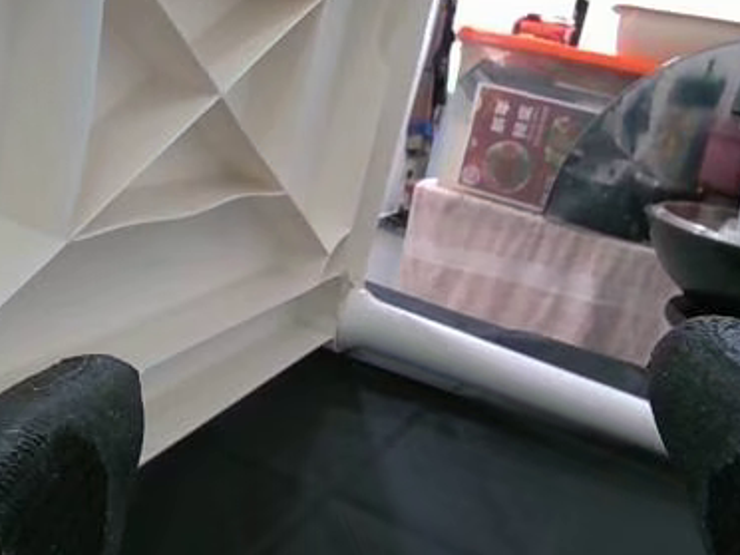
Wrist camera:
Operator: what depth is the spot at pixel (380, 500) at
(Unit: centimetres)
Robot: 44.7 centimetres
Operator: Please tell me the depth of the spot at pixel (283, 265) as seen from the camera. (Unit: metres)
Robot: 0.499 metres
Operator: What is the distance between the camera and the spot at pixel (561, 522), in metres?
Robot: 0.459 metres
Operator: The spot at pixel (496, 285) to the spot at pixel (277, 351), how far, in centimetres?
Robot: 95.3 centimetres
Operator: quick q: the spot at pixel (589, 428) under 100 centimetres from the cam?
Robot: yes
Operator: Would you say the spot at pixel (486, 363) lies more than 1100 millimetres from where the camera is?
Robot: no
